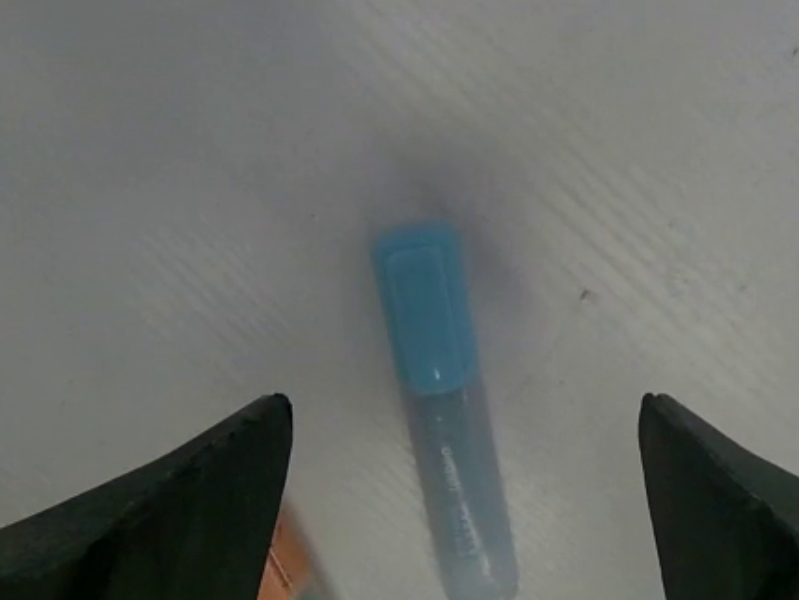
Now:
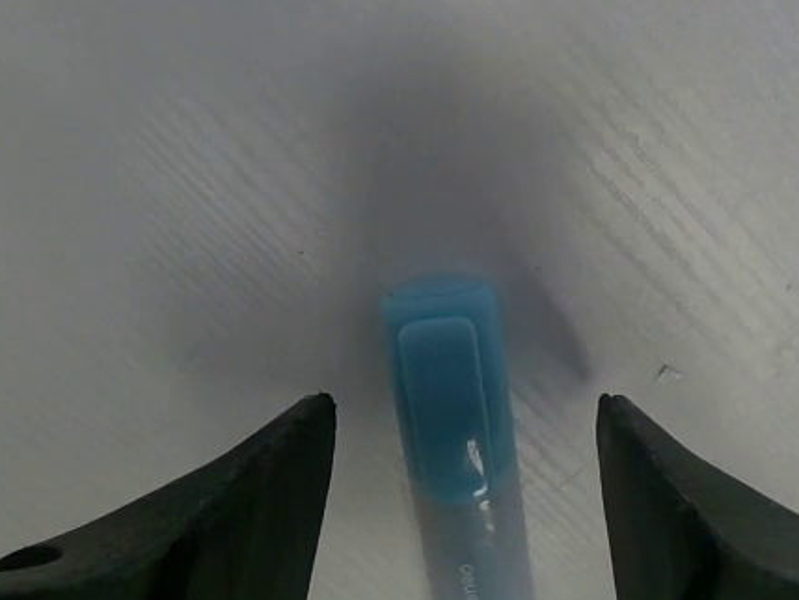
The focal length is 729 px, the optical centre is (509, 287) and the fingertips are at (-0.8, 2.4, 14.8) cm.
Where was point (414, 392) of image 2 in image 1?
[397, 302]
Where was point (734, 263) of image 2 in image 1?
[628, 209]
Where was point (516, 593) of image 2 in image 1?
[486, 471]
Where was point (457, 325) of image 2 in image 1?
[428, 252]
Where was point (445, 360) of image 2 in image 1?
[420, 278]
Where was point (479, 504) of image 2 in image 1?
[452, 396]
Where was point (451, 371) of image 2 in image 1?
[425, 287]
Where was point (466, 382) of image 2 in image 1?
[436, 296]
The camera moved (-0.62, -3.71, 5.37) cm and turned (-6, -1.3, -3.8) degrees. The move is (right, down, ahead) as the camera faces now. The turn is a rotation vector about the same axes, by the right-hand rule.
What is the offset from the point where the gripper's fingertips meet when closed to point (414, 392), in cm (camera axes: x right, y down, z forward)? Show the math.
Match in image 1: (397, 302)
Lens distortion: small
Corrected for the turn = (397, 302) rotated by (6, 1.3, 3.8) degrees = (415, 219)
Parallax in y = 219 - 392 = -173 px
Pixels from centre = 219 - 287 = -68 px
Depth = (focal length × move down - pixels from centre × move ahead) / parallax = (729 × (-3.71) - (-68) × 5.37) / (-173) = (-2704.59 - (-365.16)) / (-173) = -2339.43 / (-173) = 13.5 cm
Right of the camera = (x - centre x) × depth / focal length = (414 - 509) × 13.5 / 729 = -1.8 cm
Down from the camera = (y - centre y) × depth / focal length = (392 - 287) × 13.5 / 729 = 1.9 cm
From the fingertips = (right, down, depth) - fingertips = (-1.8, 1.9, 13.5) - (-0.8, 2.4, 14.8) = (-1.0, -0.5, -1.3) cm
Would closing now pinch that exact spot? maybe
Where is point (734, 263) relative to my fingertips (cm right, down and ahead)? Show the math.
Match in image 1: (628, 209)
Lens distortion: small
Corrected for the turn = (628, 209) rotated by (6, 1.3, 3.8) degrees = (655, 139)
Parallax in y = 139 - 263 = -124 px
Pixels from centre = 139 - 287 = -148 px
Depth = (focal length × move down - pixels from centre × move ahead) / parallax = (729 × (-3.71) - (-148) × 5.37) / (-124) = (-2704.59 - (-794.76)) / (-124) = -1909.83 / (-124) = 15.4 cm
Right of the camera = (x - centre x) × depth / focal length = (734 - 509) × 15.4 / 729 = 4.8 cm
Down from the camera = (y - centre y) × depth / focal length = (263 - 287) × 15.4 / 729 = -0.5 cm
From the fingertips = (right, down, depth) - fingertips = (4.8, -0.5, 15.4) - (-0.8, 2.4, 14.8) = (5.6, -2.9, 0.6) cm
Would closing now pinch that exact spot? no
